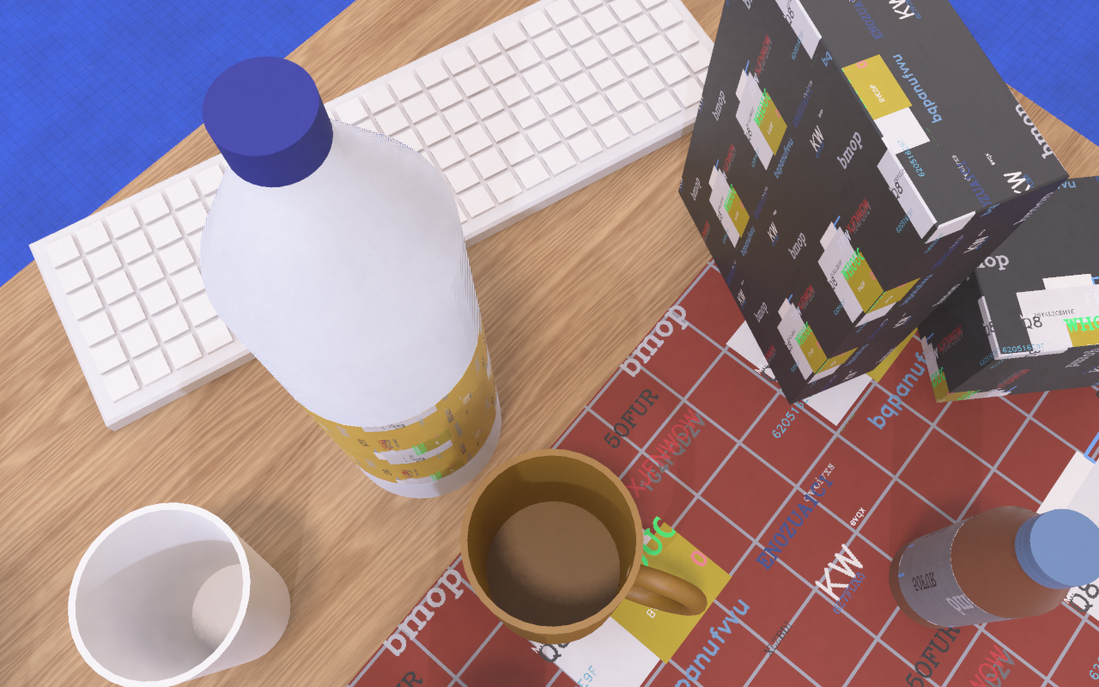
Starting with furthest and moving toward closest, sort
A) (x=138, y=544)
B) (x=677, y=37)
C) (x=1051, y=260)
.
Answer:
(x=677, y=37) → (x=1051, y=260) → (x=138, y=544)

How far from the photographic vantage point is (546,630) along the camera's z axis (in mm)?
382

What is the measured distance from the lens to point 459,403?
398mm

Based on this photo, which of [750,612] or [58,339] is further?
[58,339]

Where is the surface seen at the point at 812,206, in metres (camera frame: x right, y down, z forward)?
(0.116, -0.060, 0.410)

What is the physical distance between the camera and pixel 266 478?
20.53 inches

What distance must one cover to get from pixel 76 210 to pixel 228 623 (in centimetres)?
115.1

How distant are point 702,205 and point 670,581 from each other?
235mm

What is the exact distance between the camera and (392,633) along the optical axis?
492 millimetres

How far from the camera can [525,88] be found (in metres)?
0.588

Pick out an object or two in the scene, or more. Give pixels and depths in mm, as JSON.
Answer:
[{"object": "mug", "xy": [561, 549], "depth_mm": 502}, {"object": "bottle", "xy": [349, 280], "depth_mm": 279}]

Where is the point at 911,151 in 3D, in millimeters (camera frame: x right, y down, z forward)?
(130, -69, 334)

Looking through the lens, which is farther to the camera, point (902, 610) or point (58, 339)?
point (58, 339)

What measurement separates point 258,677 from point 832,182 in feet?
1.228

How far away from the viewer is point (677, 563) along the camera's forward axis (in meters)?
0.503

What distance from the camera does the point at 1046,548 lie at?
36.6cm

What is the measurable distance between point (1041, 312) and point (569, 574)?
27.4cm

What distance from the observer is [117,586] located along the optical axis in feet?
1.398
